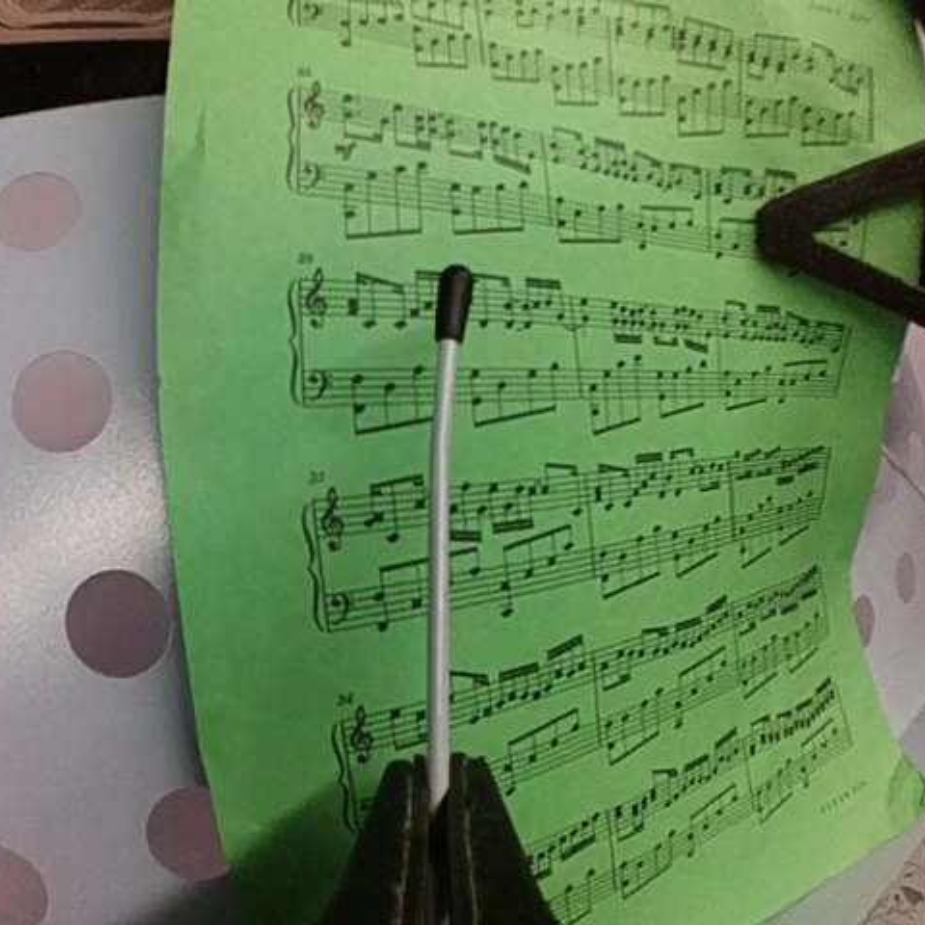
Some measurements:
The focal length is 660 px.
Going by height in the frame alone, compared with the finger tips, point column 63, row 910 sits lower.
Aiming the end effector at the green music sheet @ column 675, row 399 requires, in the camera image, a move up.
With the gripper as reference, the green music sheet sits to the right.
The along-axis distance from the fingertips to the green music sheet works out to 9.0 cm.
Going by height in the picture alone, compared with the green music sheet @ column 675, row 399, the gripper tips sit lower.
